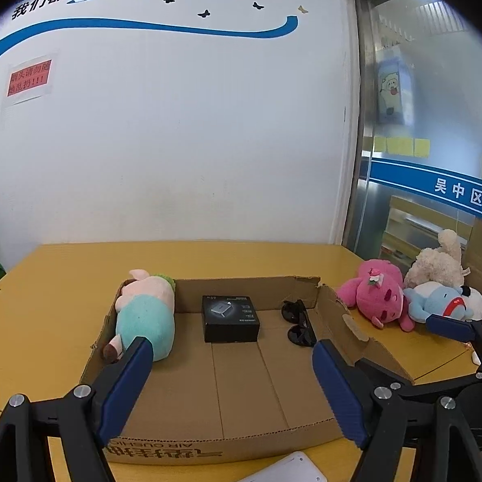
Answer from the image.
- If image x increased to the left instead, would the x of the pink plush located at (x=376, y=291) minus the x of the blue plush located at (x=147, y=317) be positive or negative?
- negative
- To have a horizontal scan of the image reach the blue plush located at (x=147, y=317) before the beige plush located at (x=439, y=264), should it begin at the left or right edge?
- left
